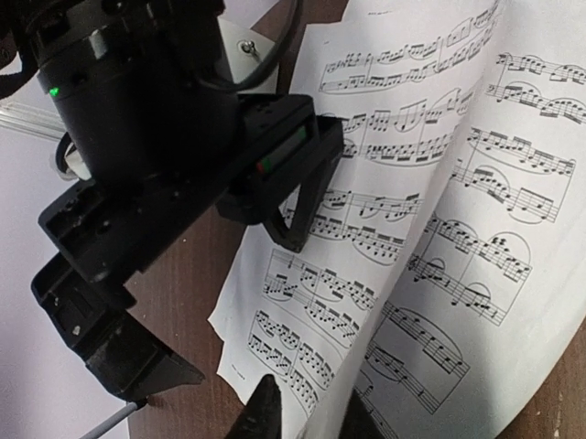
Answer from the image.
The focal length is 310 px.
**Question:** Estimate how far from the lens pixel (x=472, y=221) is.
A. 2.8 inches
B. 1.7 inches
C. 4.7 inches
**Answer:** C

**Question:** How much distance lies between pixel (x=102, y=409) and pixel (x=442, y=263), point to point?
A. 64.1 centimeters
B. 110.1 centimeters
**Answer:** A

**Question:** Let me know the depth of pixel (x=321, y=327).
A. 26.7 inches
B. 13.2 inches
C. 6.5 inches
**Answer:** C

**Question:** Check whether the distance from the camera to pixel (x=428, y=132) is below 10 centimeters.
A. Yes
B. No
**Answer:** B

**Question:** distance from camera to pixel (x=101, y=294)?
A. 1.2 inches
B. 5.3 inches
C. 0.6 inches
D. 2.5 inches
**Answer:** D

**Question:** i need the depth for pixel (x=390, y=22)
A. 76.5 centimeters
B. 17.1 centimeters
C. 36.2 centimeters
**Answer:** B

